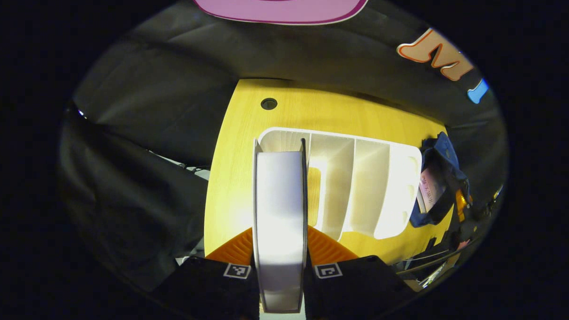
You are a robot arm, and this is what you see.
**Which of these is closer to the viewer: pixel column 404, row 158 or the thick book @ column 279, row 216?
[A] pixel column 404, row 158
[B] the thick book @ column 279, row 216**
[B]

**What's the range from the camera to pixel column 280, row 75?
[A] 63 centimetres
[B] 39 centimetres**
[B]

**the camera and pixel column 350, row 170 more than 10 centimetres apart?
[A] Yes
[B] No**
[A]

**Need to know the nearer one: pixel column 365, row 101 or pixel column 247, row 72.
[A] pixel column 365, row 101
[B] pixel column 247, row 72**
[B]

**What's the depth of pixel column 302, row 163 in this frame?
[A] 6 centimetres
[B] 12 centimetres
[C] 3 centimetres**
[B]

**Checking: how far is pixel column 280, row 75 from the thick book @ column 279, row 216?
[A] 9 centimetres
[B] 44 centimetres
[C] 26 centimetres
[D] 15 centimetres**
[B]

